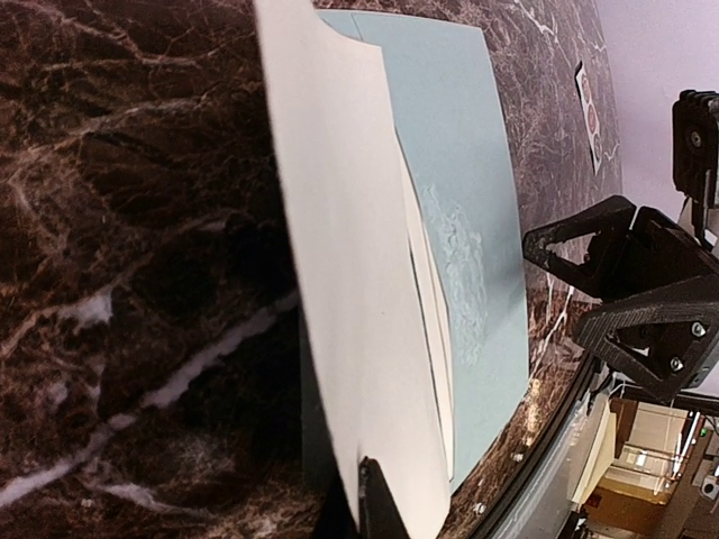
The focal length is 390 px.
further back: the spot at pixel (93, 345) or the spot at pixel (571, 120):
The spot at pixel (571, 120).
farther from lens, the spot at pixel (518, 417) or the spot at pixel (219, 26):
The spot at pixel (518, 417).
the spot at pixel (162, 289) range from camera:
2.9 in.
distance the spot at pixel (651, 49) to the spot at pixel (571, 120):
19.0 in.
